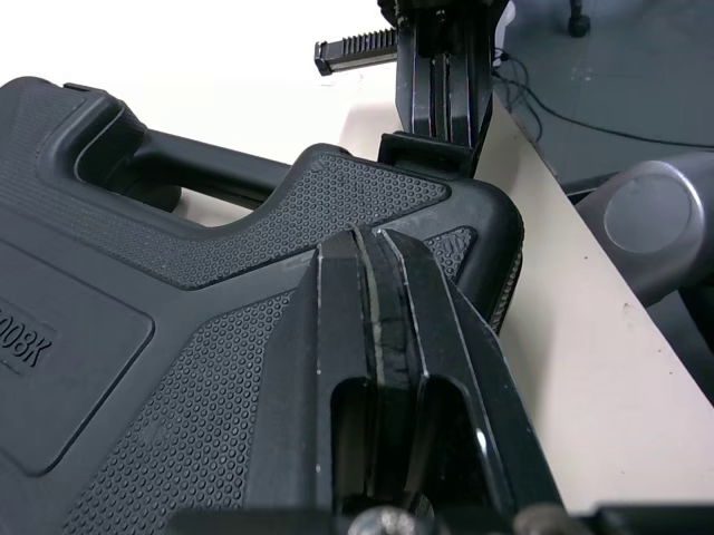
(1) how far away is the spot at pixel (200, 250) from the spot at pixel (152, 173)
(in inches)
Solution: Just about 3.1 inches.
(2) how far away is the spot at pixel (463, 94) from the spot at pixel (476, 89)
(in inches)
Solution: Just about 0.2 inches.
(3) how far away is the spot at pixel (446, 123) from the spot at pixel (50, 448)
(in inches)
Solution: Just about 5.7 inches.
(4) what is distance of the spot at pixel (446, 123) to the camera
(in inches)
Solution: The spot at pixel (446, 123) sits about 5.8 inches away.
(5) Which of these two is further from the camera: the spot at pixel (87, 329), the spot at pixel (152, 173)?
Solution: The spot at pixel (152, 173) is further away.
